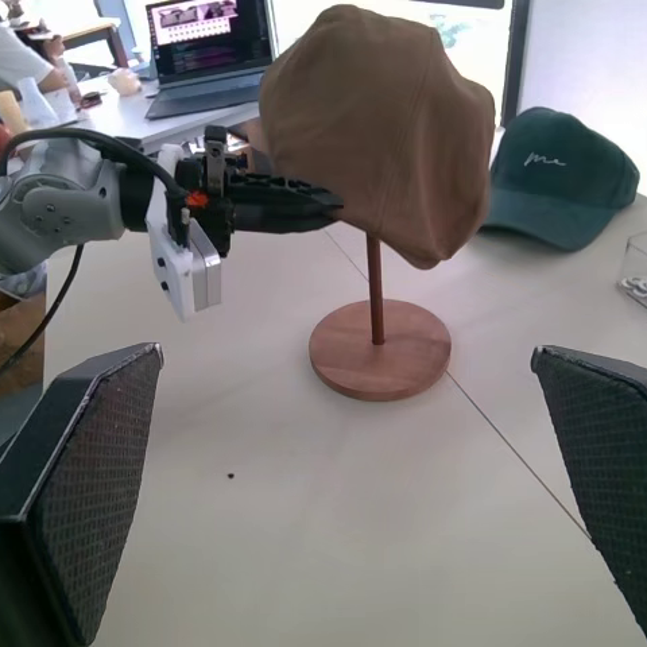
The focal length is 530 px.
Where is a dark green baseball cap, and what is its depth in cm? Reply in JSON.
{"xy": [546, 169], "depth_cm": 68.2}
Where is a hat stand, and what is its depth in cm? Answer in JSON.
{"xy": [379, 351], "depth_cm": 52.4}
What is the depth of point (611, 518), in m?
0.079
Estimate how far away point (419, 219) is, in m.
0.387
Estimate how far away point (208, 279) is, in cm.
29.2
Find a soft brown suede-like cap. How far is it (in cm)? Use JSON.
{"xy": [370, 115], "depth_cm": 36.4}
